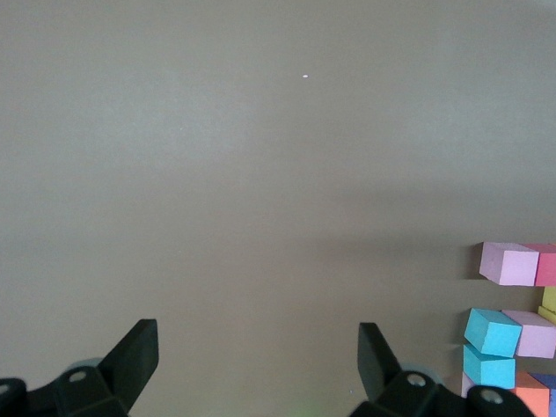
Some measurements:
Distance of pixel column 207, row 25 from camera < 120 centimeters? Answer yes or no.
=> Yes.
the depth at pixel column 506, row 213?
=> 61.6 centimeters, roughly.
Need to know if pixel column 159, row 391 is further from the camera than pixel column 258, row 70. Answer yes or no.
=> Yes.
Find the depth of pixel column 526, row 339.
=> About 59.5 centimeters.
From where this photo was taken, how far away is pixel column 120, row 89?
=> About 59.3 centimeters.
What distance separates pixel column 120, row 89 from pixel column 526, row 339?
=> I'd say 83.9 centimeters.
